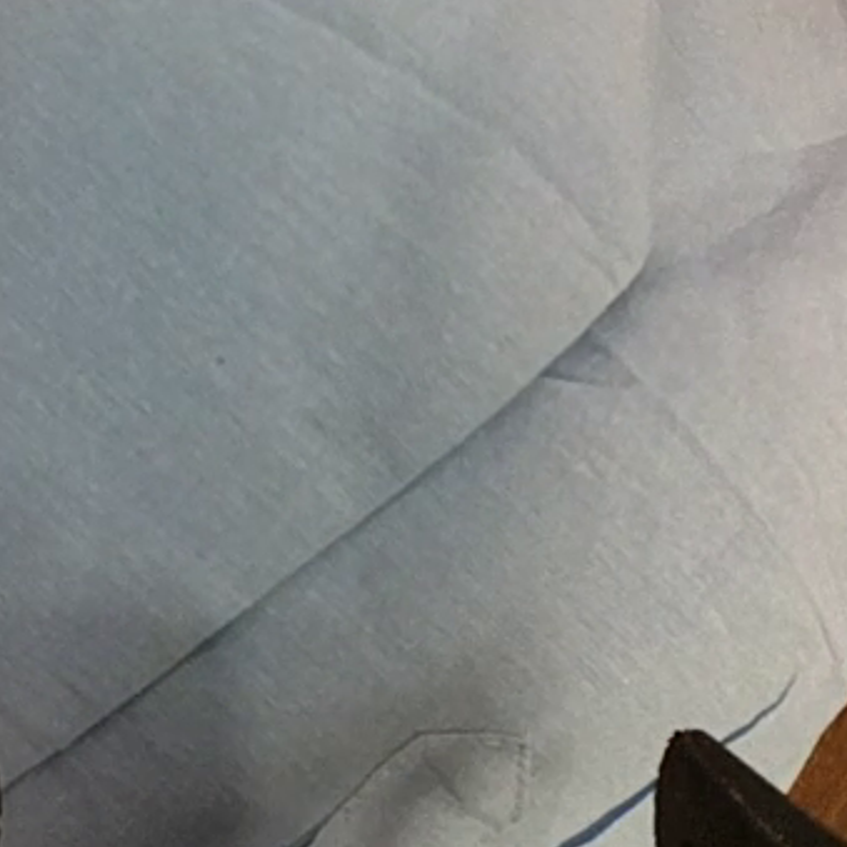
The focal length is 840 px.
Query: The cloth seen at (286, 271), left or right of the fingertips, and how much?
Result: Left by 0.7 centimetres
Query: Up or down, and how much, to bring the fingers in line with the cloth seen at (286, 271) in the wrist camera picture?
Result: Up by 4.3 centimetres
